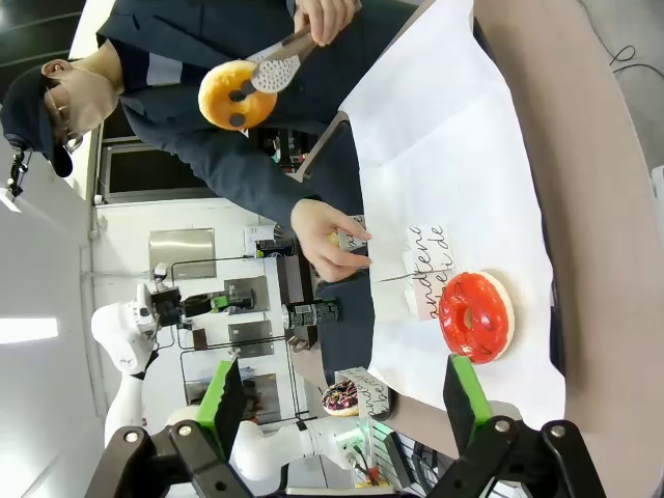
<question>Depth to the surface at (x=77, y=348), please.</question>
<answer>Its depth is about 9.9 ft.</answer>
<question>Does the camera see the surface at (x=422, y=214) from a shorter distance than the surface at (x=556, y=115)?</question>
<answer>No</answer>
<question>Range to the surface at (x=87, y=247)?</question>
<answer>11.4 ft, roughly.</answer>
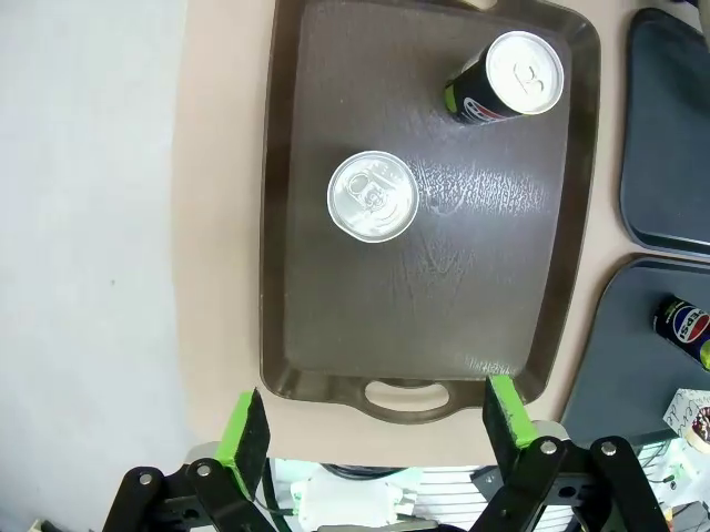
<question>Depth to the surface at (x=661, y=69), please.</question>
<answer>Its depth is about 1.0 ft.</answer>
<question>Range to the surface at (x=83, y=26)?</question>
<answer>0.9 ft, roughly.</answer>
